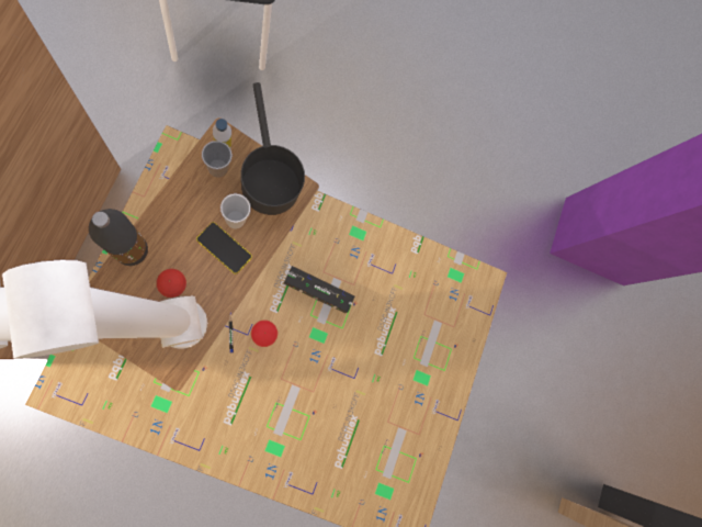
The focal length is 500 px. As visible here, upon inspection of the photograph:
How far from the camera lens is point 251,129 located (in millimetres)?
2154

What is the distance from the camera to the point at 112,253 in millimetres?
1107

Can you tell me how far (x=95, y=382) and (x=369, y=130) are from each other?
157.3 cm

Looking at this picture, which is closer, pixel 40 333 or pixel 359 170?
pixel 40 333

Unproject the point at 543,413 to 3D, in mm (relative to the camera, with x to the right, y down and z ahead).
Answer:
(821, 643, 2226)

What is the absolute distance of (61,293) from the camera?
57.9cm

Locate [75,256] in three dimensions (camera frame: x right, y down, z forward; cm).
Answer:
(-108.4, -2.8, 188.7)

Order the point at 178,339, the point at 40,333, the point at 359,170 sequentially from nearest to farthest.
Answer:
the point at 40,333 → the point at 178,339 → the point at 359,170

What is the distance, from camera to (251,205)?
1.353m

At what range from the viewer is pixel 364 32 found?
7.749 feet

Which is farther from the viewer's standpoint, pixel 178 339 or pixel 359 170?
pixel 359 170

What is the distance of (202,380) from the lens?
1.266 m

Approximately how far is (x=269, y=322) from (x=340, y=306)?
0.640 ft

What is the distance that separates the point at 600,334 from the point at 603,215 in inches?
23.01

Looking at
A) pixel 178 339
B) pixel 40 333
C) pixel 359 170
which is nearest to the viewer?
pixel 40 333

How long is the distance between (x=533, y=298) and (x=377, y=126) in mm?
1040

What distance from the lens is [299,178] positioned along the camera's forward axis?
1.384 meters

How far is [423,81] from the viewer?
238.5cm

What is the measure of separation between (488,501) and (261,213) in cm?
155.5

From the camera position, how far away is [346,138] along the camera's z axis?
2245mm

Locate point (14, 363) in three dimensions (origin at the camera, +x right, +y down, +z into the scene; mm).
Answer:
(-1260, 376, 1782)

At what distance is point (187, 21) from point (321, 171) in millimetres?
901
